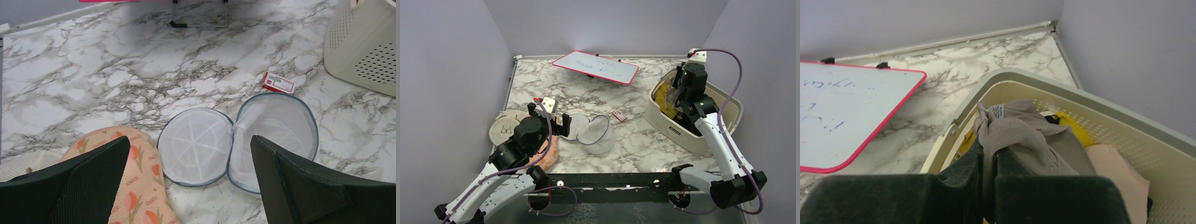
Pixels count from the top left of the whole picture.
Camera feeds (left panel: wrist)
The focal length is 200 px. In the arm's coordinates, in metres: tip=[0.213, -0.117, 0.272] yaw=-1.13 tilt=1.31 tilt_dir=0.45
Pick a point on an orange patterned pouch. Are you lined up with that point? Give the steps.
Orange patterned pouch: at (131, 187)
Spot straight below the gripper: (196, 180)
Gap right in the image ≈ -0.110 m
Gap up in the image ≈ -0.013 m
Image right, in the arm's axes = (cos(yaw), sin(yaw)) = (cos(-1.13), sin(-1.13)) = (0.427, -0.904)
Image up, in the arm's axes = (-sin(yaw), cos(yaw)) = (0.904, 0.427)
Move = gap right * image right + gap up * image up = -0.110 * (0.427, -0.904) + (-0.013) * (0.904, 0.427) = (-0.059, 0.094) m
New position = tip + move = (0.213, -0.117) + (-0.059, 0.094) = (0.154, -0.023) m
Length of the move = sqrt((-0.059)^2 + 0.094^2) = 0.111 m
Lined up (within 0.02 m)? 0.111 >= 0.02, so no
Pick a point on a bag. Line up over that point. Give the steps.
Bag: at (189, 140)
Spot straight below the gripper: (196, 180)
Gap right in the image ≈ -0.014 m
Gap up in the image ≈ 0.073 m
Image right, in the arm's axes = (cos(yaw), sin(yaw)) = (cos(-1.13), sin(-1.13)) = (0.427, -0.904)
Image up, in the arm's axes = (-sin(yaw), cos(yaw)) = (0.904, 0.427)
Move = gap right * image right + gap up * image up = -0.014 * (0.427, -0.904) + 0.073 * (0.904, 0.427) = (0.060, 0.044) m
New position = tip + move = (0.213, -0.117) + (0.060, 0.044) = (0.273, -0.073) m
Length of the move = sqrt(0.060^2 + 0.044^2) = 0.074 m
Lined up to begin with (within 0.02 m)? 0.074 >= 0.02, so no
